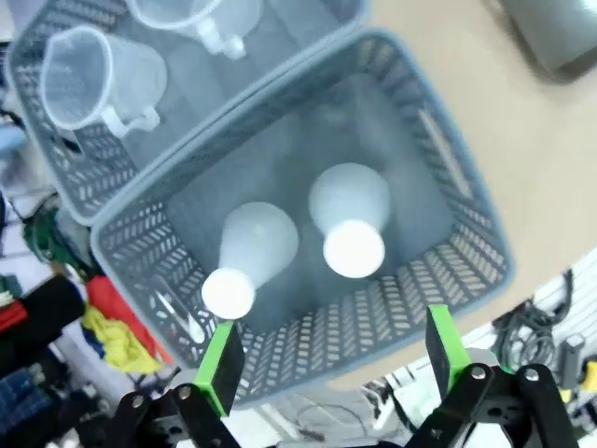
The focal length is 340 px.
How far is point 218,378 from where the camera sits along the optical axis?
0.112 m

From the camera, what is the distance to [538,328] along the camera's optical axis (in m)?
0.488

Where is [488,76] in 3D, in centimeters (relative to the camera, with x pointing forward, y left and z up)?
(29.9, -20.1, 16.4)

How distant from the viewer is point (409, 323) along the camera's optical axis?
0.901 ft

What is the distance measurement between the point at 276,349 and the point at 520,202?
1.072ft

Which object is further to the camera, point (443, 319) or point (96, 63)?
point (96, 63)

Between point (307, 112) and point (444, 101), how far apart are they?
145 millimetres

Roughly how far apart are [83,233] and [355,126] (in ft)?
4.431

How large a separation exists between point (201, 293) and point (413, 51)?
1.149ft

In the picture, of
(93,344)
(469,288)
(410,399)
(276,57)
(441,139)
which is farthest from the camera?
(93,344)

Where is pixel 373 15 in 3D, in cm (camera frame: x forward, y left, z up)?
(29.7, -7.5, 22.1)

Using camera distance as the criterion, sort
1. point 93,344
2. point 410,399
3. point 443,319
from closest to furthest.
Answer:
point 443,319, point 410,399, point 93,344

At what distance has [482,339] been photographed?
1.749ft

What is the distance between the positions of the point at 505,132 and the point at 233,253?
309mm

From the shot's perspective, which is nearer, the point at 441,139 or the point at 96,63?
the point at 441,139

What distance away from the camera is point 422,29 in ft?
0.966

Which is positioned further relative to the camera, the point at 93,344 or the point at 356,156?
the point at 93,344

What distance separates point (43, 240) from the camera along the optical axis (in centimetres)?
125.5

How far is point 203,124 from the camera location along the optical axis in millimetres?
222

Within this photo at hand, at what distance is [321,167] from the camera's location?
346mm

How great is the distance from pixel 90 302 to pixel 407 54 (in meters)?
1.560

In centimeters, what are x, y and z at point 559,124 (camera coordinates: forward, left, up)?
(30.0, -30.1, 12.2)

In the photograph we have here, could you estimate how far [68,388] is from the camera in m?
1.725
